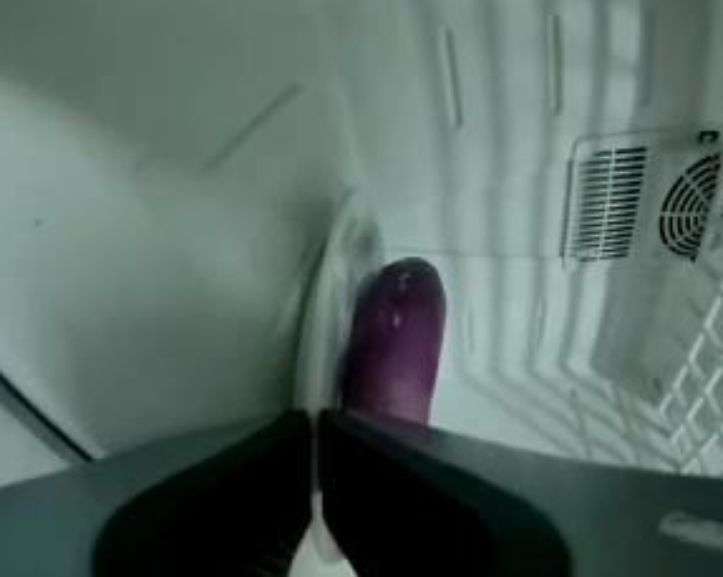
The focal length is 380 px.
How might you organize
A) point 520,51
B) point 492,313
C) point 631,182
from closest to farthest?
point 520,51 → point 631,182 → point 492,313

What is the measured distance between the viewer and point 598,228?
0.253 m

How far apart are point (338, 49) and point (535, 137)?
0.130 m

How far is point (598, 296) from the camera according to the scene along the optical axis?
0.294 meters

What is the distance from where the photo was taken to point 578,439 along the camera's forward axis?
0.310 metres

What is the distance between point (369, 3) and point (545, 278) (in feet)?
0.754

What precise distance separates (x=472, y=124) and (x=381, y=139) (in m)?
0.056

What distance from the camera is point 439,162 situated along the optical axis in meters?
0.232

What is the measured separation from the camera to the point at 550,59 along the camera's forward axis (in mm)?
183

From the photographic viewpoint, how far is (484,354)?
347mm

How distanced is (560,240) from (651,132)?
0.311ft

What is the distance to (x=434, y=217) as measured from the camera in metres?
0.260

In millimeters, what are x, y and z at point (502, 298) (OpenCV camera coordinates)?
(113, 9, 303)

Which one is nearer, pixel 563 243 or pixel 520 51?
pixel 520 51

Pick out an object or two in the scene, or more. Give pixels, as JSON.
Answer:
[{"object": "white dish", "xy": [336, 278]}, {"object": "purple eggplant", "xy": [396, 331]}, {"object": "fan vent", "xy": [696, 197]}]

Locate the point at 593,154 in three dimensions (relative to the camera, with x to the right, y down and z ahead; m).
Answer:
(0.150, -0.080, 0.218)

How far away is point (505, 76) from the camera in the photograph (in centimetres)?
19.3
